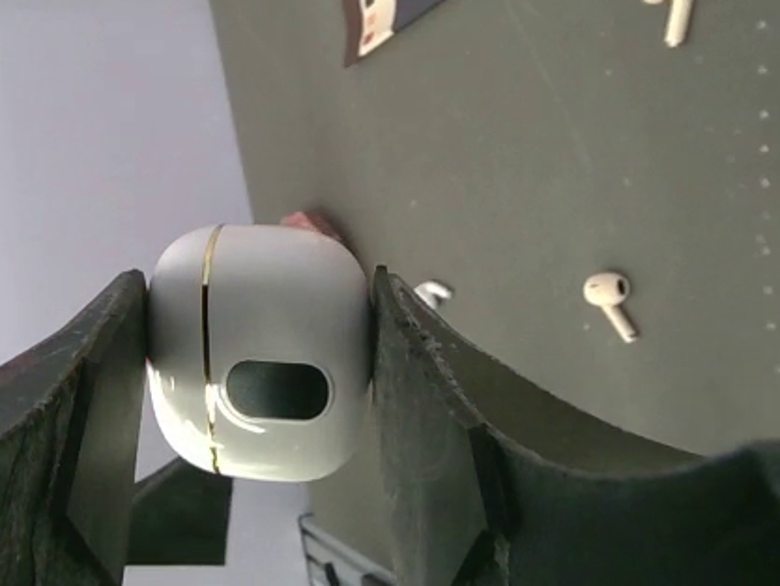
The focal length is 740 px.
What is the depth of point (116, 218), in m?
0.895
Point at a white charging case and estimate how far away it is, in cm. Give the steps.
Position in the image: (260, 307)
Opposite edges: (260, 227), (260, 478)
Apparent span = 478 - 227 = 251 px
True span ~ 5.0 cm
Distance = focal length * true span / apparent span = 740 * 5.0 / 251 = 14.7 cm
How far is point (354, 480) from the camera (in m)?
0.687
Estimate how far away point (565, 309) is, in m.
0.364
